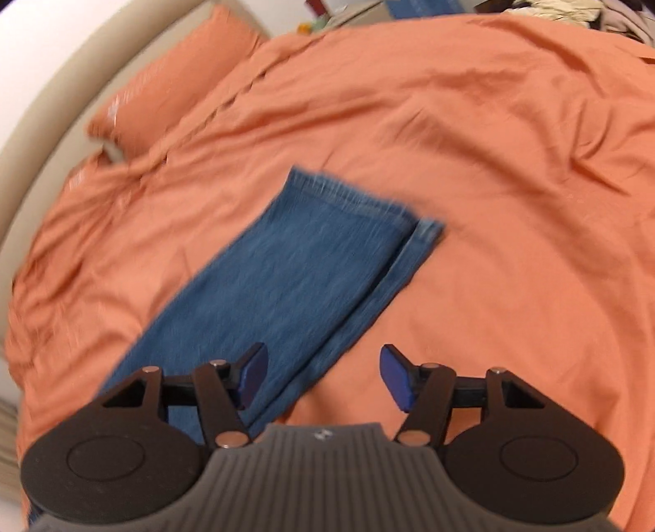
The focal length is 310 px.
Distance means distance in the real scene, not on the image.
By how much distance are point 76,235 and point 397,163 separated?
2.895 ft

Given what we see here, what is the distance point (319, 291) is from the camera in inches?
9.08

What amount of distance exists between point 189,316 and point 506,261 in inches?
11.38

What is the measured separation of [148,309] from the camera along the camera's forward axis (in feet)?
1.14

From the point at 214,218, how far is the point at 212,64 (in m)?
0.74

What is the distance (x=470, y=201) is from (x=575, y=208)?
79 millimetres

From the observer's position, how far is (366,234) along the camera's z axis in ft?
0.78

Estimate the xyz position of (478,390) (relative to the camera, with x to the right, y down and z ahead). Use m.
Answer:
(0.045, 0.037, 0.078)

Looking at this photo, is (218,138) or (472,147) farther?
(218,138)

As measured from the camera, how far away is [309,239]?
0.871 feet

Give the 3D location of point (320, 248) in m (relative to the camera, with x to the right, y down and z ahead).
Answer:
(-0.006, -0.015, 0.254)

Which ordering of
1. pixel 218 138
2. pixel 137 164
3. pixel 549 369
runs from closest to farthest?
pixel 549 369
pixel 218 138
pixel 137 164

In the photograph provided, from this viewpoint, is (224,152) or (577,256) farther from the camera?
(224,152)

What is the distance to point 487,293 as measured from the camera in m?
0.16

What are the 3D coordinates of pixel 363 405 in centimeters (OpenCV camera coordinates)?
(2.1, 8.1, 16.5)

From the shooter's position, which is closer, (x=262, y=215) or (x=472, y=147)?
(x=472, y=147)

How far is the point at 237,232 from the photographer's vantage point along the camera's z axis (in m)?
0.33

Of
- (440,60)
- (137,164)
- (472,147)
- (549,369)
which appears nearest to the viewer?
(549,369)

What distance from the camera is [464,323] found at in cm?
16.2

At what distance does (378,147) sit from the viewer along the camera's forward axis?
278 mm

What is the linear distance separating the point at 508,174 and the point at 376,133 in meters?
0.15

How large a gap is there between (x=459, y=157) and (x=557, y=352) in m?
0.17

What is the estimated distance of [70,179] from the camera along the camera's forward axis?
75.7 centimetres
